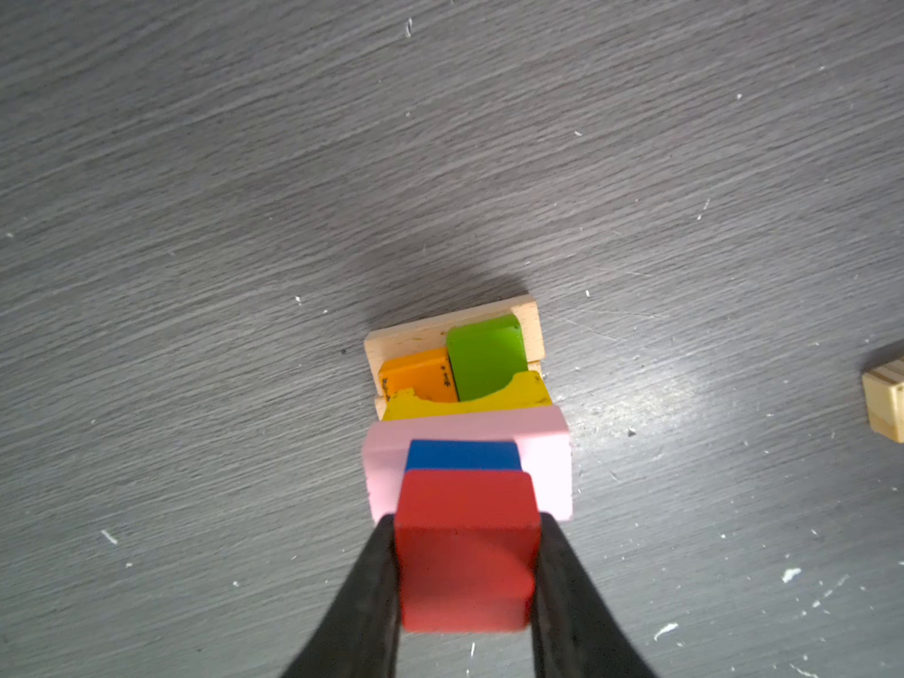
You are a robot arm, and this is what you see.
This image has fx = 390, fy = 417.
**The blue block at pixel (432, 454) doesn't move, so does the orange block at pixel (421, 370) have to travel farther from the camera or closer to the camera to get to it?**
closer

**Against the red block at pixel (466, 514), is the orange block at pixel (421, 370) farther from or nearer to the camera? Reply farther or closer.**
farther

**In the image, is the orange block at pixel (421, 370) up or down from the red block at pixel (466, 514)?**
up

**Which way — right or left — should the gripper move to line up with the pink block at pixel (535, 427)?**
right

